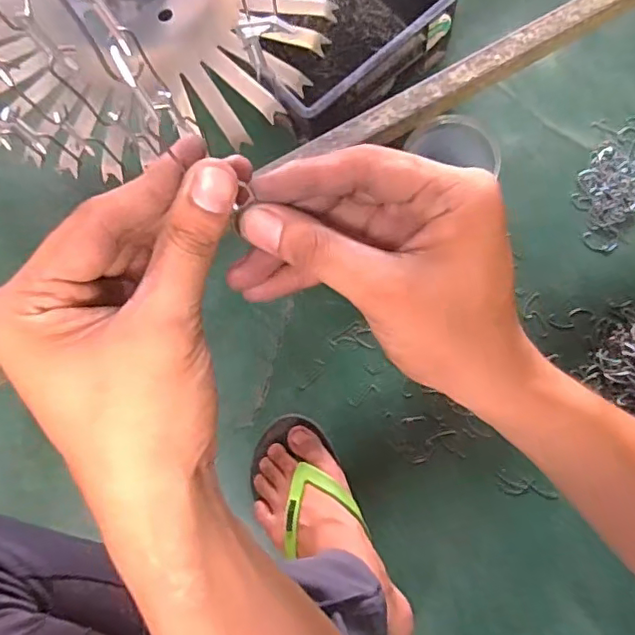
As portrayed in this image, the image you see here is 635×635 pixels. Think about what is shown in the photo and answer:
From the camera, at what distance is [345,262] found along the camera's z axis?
0.221 metres

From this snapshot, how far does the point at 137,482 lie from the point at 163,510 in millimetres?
14

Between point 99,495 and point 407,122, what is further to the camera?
point 407,122

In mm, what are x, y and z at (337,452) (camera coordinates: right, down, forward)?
(25, 155, 662)

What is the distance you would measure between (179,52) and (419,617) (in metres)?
0.591

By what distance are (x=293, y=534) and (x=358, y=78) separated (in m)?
0.511

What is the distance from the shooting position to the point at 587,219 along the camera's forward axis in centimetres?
68.0

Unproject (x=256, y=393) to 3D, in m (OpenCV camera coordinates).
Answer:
(-0.071, 0.090, 0.693)

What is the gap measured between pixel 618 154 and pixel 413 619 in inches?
23.91

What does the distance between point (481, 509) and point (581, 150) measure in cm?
46.8

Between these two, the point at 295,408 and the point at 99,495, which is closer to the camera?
the point at 99,495

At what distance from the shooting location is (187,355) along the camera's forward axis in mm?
206

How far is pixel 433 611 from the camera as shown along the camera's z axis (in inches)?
24.19

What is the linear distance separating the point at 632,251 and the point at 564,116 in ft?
0.635

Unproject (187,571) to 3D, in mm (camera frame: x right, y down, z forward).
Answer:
(-47, 94, 219)

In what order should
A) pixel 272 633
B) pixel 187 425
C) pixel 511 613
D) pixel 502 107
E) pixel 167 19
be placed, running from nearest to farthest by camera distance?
pixel 187 425, pixel 272 633, pixel 167 19, pixel 511 613, pixel 502 107

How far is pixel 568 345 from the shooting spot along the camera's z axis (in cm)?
66.2

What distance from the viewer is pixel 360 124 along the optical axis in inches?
22.45

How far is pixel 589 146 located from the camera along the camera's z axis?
69.5 centimetres

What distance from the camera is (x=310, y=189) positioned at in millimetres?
226

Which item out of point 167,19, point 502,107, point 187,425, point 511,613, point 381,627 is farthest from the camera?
point 502,107

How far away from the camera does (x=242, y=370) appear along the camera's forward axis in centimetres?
69.4

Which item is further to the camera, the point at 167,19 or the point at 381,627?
the point at 381,627
